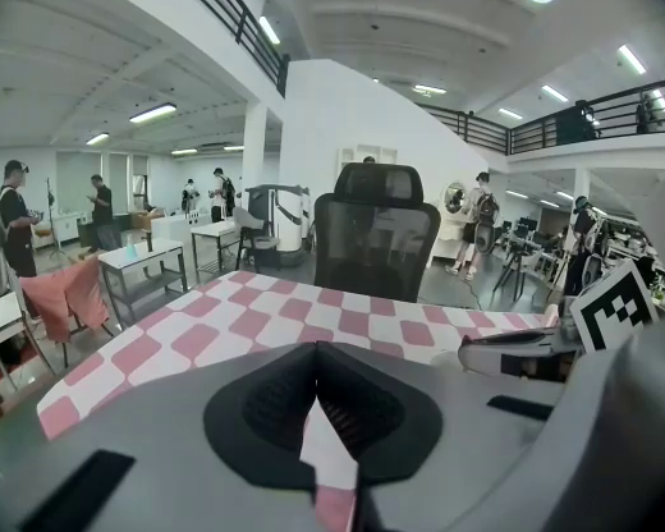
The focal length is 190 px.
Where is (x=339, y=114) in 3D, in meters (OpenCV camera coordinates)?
(0.178, -2.652, 2.827)

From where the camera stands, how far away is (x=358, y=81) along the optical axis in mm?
2593

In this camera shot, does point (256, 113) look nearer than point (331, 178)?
Yes

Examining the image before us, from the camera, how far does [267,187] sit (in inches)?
85.77

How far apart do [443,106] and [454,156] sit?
5.89 m

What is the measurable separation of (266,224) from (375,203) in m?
1.84

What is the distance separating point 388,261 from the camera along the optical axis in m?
0.79

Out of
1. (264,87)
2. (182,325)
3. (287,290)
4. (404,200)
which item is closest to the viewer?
(182,325)

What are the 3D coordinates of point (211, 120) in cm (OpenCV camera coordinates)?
(-258.0, -313.2, 303.4)

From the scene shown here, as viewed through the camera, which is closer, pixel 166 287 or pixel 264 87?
pixel 166 287

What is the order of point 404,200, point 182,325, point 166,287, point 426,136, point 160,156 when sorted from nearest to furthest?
point 182,325 → point 404,200 → point 166,287 → point 426,136 → point 160,156

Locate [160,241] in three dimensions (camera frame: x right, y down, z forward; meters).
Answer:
(-1.762, -0.222, 1.544)

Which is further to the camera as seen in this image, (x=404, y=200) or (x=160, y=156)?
(x=160, y=156)

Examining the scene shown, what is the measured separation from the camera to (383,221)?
777 mm

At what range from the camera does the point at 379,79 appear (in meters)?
5.40

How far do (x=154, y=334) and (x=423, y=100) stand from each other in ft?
31.90

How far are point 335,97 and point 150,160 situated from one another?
6.14m

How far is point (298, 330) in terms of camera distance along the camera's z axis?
0.38 m

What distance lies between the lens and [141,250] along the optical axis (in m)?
1.23

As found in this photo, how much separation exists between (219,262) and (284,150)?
7.839ft

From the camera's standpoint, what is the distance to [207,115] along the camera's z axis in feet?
8.60

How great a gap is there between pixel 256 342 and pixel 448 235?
3614 mm

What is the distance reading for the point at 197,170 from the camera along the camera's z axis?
188.48 inches
